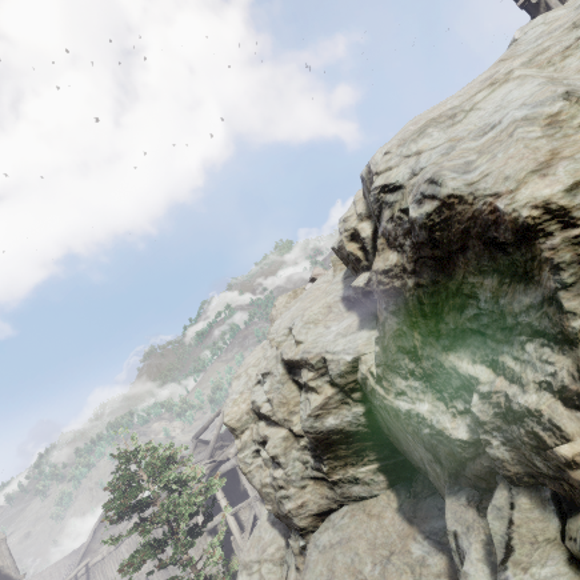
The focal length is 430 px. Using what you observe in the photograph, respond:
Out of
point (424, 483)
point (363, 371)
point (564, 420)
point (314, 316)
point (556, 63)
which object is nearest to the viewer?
point (564, 420)

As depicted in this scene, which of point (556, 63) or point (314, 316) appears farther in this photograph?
point (314, 316)

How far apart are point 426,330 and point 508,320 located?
97 centimetres

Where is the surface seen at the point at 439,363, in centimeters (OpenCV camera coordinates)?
(125, 60, 351)

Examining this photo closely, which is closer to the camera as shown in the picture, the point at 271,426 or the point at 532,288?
the point at 532,288

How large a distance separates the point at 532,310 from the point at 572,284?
326mm

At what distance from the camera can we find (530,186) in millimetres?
2130

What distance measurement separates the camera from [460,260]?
2.78 metres

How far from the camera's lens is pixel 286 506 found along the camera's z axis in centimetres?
786

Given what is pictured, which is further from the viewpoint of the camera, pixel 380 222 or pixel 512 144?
pixel 380 222

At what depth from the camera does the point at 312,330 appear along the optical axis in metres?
7.23

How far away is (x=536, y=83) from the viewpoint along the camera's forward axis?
2.95 meters

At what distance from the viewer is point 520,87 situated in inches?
120

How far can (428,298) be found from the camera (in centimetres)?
333

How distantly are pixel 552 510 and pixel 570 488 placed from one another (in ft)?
0.95

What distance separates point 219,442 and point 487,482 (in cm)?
3006

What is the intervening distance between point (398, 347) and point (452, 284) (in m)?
1.26

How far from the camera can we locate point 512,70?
3382 millimetres

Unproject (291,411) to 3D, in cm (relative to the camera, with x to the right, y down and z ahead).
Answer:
(5, 219, 787)

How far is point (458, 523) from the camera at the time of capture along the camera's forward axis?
374 centimetres

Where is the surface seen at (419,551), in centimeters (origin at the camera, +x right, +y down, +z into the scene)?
(163, 325, 539)

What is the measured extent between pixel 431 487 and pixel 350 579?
1718 millimetres

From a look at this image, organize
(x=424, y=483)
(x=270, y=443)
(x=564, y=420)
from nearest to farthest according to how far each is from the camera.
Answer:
(x=564, y=420) → (x=424, y=483) → (x=270, y=443)
